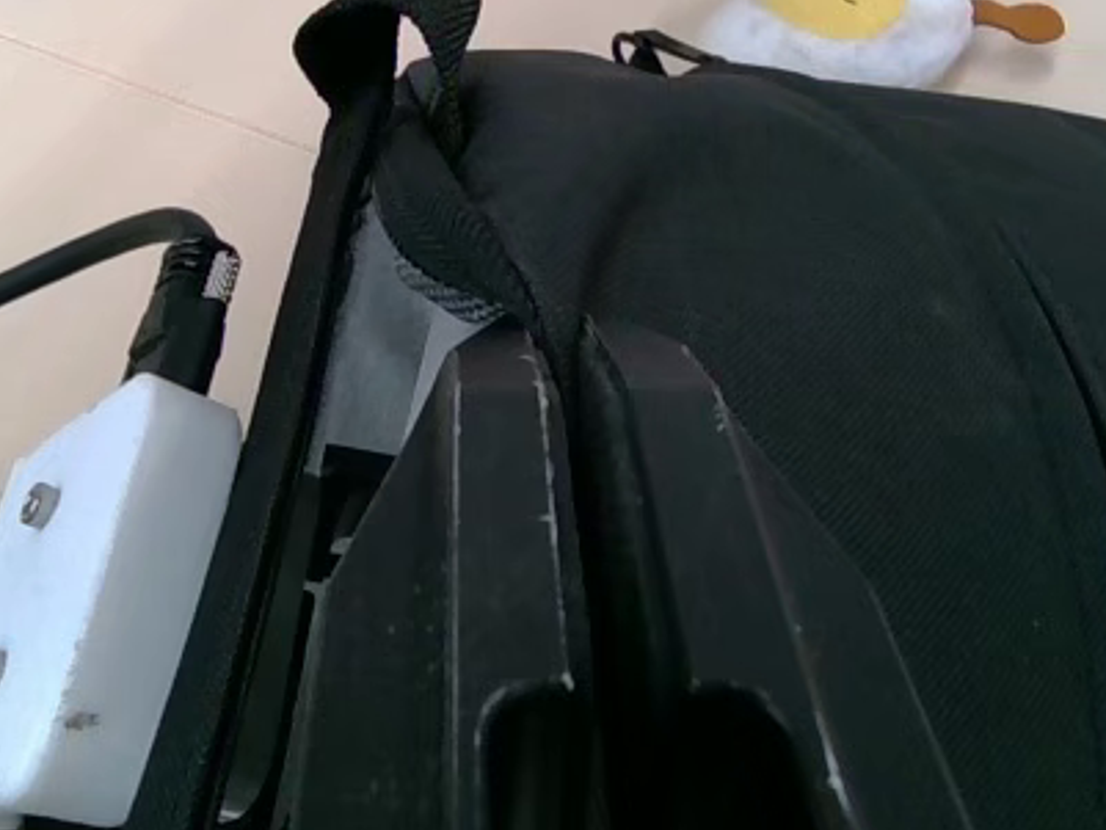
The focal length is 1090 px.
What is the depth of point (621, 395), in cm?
7.7
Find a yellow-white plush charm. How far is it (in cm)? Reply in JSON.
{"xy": [872, 17], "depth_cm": 32.3}
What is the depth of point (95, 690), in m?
0.11
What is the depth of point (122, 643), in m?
0.11
